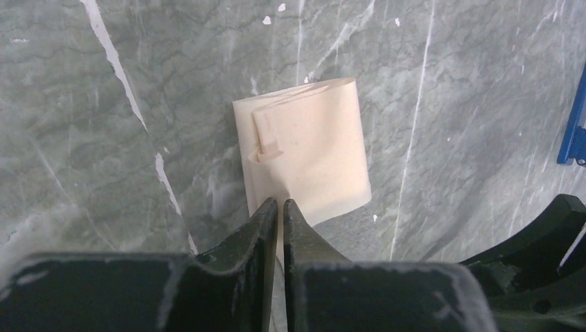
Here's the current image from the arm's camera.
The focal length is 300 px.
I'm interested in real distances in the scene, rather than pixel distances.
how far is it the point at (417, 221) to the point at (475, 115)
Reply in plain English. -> Estimated: 10.8 cm.
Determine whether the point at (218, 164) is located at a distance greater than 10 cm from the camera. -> yes
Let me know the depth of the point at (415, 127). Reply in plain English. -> Approximately 21.8 cm.
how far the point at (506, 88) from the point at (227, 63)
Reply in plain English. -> About 27.5 cm apart.
